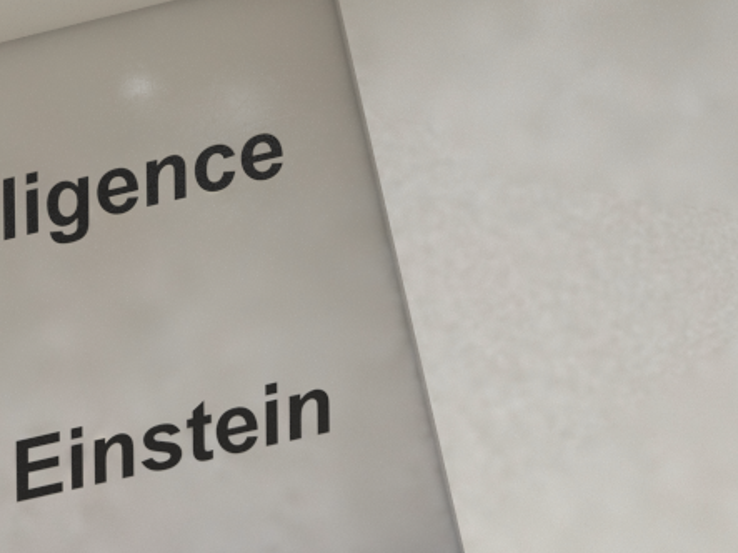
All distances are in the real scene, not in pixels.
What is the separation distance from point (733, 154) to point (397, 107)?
1.41 meters

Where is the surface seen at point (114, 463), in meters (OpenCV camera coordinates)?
(-1.24, 0.91, 7.10)

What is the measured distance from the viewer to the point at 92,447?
23.3 feet

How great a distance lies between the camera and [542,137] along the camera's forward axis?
6.30 metres

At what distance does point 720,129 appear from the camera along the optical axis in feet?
20.7

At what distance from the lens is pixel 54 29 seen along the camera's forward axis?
713cm

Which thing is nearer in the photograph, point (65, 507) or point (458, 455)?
point (458, 455)

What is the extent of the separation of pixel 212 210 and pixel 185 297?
439 mm

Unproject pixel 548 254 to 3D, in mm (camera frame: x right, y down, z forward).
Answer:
(753, -92, 6278)

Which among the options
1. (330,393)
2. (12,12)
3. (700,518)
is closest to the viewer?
(700,518)

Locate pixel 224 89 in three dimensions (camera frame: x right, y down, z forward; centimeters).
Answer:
(-70, -90, 718)

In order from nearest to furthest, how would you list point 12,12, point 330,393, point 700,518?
point 700,518
point 12,12
point 330,393

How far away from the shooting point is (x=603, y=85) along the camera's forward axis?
6309mm

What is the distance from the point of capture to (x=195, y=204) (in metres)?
7.15

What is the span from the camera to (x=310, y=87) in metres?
7.17

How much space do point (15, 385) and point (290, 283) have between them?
143 centimetres

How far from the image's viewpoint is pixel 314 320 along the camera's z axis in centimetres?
712

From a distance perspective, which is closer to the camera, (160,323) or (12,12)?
(12,12)

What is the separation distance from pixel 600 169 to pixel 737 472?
1.39m

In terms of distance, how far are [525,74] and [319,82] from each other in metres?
1.25

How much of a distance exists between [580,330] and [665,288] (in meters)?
0.39

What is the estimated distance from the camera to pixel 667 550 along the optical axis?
6.22 m

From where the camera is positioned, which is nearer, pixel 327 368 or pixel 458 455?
pixel 458 455
